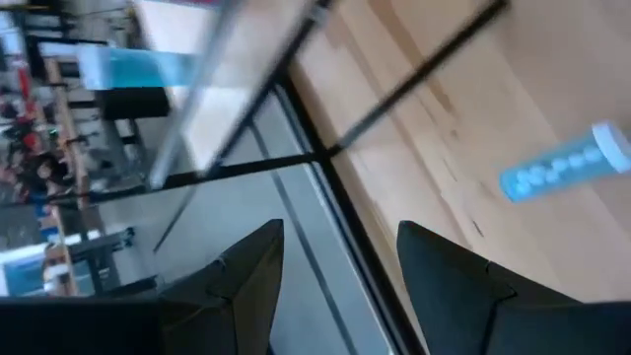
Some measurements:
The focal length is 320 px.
When the spot at <197, 197> and the spot at <541, 98> are compared by distance to the camera, the closer is the spot at <541, 98>.
From the lens, the spot at <82, 32> is about 11 feet away.
From where the picture was taken, the spot at <39, 71> is about 10 feet away.
Of the spot at <553, 101> and the spot at <402, 244>, the one sitting further away is the spot at <553, 101>.
The spot at <58, 49> lies at roughly 11 feet from the camera.
